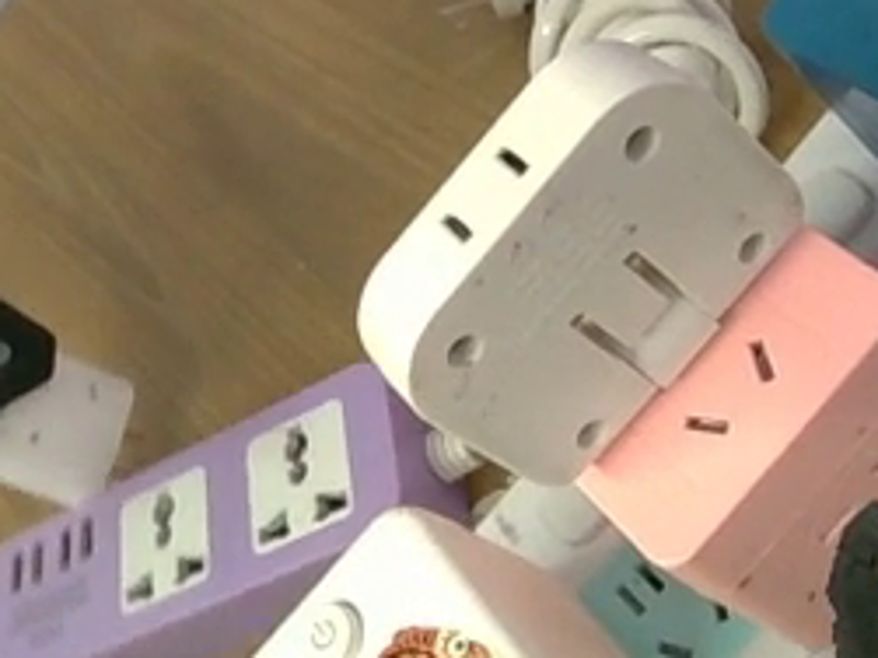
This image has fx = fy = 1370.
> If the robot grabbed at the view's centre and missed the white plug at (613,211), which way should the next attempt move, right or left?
Right.
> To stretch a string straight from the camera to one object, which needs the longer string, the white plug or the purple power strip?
The purple power strip.
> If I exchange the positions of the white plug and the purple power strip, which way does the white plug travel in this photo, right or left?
Left.
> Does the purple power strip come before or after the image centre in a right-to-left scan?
After.
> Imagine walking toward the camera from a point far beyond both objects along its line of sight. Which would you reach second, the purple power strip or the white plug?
The white plug.
